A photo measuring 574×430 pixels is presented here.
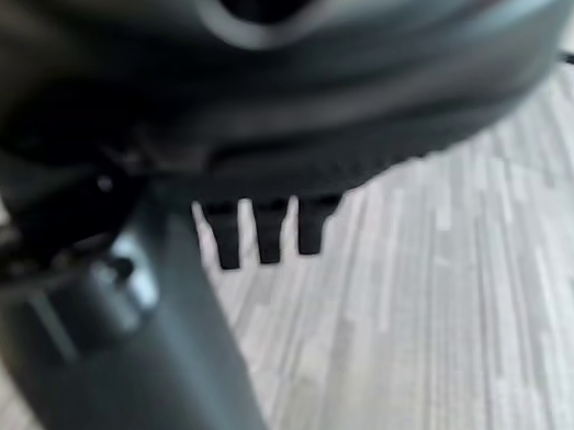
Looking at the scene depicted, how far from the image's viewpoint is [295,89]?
4.8cm

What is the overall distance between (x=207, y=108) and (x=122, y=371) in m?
0.049

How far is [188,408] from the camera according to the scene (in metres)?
0.068

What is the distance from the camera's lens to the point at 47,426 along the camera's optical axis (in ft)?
0.198

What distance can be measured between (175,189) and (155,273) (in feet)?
0.054

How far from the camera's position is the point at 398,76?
0.048 m

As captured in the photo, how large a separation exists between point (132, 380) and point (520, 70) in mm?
83

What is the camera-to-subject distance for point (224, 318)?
0.086 meters

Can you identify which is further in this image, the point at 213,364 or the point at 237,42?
the point at 213,364

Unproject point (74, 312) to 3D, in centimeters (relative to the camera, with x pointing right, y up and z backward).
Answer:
(-3.5, -1.6, -5.2)

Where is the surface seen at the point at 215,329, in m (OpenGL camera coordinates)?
(-0.017, -0.028, -0.078)

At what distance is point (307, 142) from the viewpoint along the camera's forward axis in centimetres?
5.3

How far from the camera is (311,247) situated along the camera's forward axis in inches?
5.25

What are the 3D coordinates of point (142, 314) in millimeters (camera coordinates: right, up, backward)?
(-27, -18, -59)

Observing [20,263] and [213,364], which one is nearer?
[20,263]

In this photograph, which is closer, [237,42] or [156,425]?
[237,42]

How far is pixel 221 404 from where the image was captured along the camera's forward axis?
75 mm

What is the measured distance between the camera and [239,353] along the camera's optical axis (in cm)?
9.6

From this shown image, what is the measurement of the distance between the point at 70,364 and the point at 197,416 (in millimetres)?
29

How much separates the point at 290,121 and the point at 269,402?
527 mm
